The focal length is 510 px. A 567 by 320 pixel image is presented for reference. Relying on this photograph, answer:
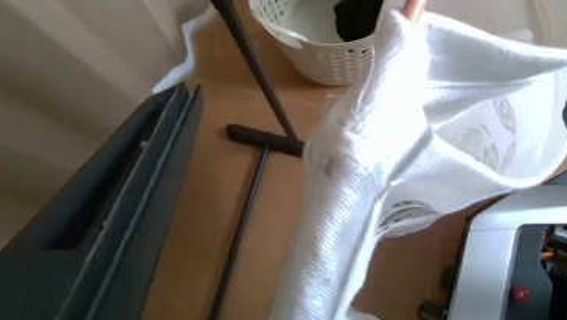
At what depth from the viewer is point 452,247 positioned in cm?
122.0

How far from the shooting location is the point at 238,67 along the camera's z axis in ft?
4.819

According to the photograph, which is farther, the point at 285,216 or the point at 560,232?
the point at 285,216

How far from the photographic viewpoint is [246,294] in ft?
4.222

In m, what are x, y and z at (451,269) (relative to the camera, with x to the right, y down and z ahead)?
(0.407, 0.266, 1.203)

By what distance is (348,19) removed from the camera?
134.2 cm

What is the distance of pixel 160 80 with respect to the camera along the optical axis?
4.517 feet

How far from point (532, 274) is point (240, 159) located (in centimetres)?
77.1

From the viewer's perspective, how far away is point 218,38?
1.514 metres

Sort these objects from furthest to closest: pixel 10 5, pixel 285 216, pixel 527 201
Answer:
pixel 285 216, pixel 527 201, pixel 10 5

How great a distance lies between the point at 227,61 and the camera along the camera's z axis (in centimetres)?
148.4

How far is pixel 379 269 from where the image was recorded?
1243 millimetres

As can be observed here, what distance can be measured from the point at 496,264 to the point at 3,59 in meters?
0.940

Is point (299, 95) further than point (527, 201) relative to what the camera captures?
Yes

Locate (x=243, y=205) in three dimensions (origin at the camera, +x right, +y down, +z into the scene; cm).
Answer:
(-9.9, 11.7, 134.5)

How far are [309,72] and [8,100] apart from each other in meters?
0.715

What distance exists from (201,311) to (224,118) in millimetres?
503

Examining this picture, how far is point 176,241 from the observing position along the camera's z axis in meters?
1.349

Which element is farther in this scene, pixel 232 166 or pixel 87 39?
pixel 232 166

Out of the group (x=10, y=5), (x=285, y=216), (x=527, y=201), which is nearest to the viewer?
(x=10, y=5)

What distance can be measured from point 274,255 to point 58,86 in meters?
0.629

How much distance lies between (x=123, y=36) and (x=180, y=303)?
2.151 feet

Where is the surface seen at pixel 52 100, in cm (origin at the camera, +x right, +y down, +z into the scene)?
(-41.6, -11.1, 96.5)
